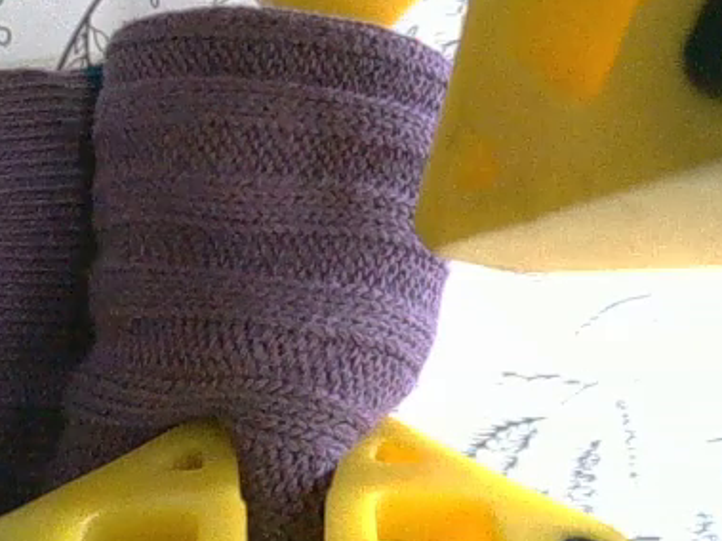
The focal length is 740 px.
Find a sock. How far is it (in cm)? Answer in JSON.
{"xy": [265, 284], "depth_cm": 8.3}
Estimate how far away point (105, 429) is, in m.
0.09
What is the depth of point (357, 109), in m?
0.09
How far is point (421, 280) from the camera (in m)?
0.09
